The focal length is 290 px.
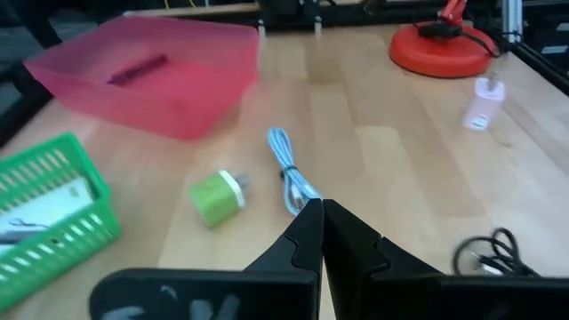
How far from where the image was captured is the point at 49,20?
201.0cm

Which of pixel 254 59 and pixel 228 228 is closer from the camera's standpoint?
pixel 228 228

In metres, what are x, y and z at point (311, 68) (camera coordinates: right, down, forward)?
(0.039, -0.149, 0.451)

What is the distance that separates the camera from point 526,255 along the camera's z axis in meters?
0.221

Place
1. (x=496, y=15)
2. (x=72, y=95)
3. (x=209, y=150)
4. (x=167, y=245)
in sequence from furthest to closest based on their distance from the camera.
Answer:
(x=496, y=15)
(x=72, y=95)
(x=209, y=150)
(x=167, y=245)

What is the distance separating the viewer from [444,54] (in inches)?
15.85

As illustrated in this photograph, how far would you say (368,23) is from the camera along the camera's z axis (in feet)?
1.810

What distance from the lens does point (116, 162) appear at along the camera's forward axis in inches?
12.59

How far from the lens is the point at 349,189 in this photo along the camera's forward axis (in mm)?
276

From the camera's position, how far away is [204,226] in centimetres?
25.4

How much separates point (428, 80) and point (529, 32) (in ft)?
1.107

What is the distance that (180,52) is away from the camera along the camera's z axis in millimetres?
477

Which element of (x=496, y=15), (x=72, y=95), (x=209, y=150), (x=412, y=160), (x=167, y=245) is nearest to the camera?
(x=167, y=245)

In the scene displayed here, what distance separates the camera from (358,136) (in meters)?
0.330

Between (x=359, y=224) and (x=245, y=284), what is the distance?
53mm

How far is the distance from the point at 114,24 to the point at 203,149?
31.3 cm

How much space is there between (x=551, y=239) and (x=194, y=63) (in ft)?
1.642

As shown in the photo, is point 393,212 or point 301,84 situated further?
point 301,84

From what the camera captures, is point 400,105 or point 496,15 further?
point 496,15

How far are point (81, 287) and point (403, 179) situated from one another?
0.291m

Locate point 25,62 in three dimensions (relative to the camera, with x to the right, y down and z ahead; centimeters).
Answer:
(-32.8, -12.6, 35.8)

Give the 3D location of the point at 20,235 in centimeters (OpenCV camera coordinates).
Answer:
(-22.2, 6.0, 23.8)

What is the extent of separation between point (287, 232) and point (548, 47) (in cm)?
76.1
